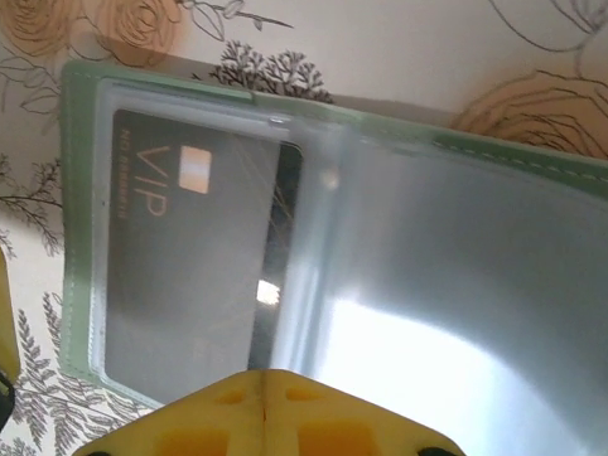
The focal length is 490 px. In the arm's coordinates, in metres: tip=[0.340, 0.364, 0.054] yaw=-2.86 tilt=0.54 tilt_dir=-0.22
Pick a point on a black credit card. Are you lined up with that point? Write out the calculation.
Black credit card: at (204, 197)
Where the gripper would land: (328, 321)
Error right in the image ≈ -0.036 m
Error up in the image ≈ 0.029 m
Image right, in the arm's axes = (cos(yaw), sin(yaw)) = (cos(-2.86), sin(-2.86)) = (-0.961, -0.278)
Image up, in the arm's axes = (-sin(yaw), cos(yaw)) = (0.278, -0.961)
Move = error right × image right + error up × image up = -0.036 × (-0.961, -0.278) + 0.029 × (0.278, -0.961) = (0.043, -0.018) m
Goal = tip + move = (0.340, 0.364) + (0.043, -0.018) = (0.383, 0.346) m
Length of the move = √(0.043² + (-0.018)²) = 0.047 m
Lined up (within 0.02 m)? 0.047 ≥ 0.02, so no
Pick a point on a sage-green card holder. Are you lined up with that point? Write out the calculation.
Sage-green card holder: at (457, 279)
Where the gripper would land: (328, 321)
Error right in the image ≈ 0.029 m
Error up in the image ≈ 0.015 m
Image right, in the arm's axes = (cos(yaw), sin(yaw)) = (cos(-2.86), sin(-2.86)) = (-0.961, -0.278)
Image up, in the arm's axes = (-sin(yaw), cos(yaw)) = (0.278, -0.961)
Move = error right × image right + error up × image up = 0.029 × (-0.961, -0.278) + 0.015 × (0.278, -0.961) = (-0.024, -0.022) m
Goal = tip + move = (0.340, 0.364) + (-0.024, -0.022) = (0.316, 0.342) m
Length of the move = √((-0.024)² + (-0.022)²) = 0.033 m
Lined up (within 0.02 m)? 0.033 ≥ 0.02, so no
